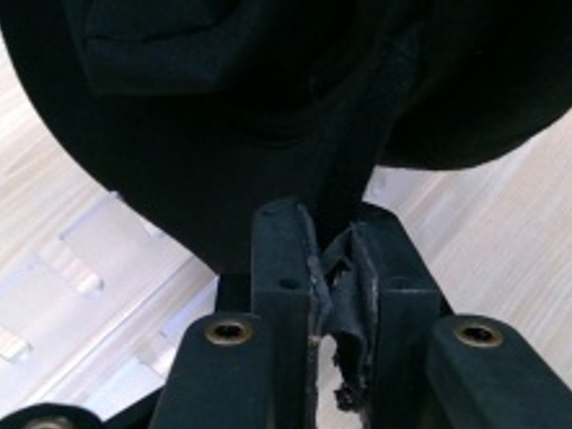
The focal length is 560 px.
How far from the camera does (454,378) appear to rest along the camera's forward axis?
6.7cm

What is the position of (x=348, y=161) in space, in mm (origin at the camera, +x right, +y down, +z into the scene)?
(10, -9, 94)

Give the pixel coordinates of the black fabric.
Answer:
(270, 76)

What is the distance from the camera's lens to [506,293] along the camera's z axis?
24.7 centimetres

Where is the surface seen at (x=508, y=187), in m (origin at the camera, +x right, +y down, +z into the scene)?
(0.110, -0.013, 0.281)

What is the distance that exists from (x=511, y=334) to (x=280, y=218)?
0.047 metres

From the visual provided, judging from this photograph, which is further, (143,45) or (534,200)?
(534,200)

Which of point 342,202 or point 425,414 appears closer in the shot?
point 425,414

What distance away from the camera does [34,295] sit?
0.217m

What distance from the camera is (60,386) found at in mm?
247

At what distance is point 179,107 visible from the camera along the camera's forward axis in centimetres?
18.7

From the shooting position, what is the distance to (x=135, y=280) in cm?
25.6

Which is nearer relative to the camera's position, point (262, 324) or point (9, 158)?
point (262, 324)

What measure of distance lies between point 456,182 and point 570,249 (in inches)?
2.44

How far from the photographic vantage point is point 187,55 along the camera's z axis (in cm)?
14.0

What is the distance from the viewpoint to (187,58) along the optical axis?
140mm

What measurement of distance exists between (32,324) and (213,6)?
6.04 inches

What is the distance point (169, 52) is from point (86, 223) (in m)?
0.104
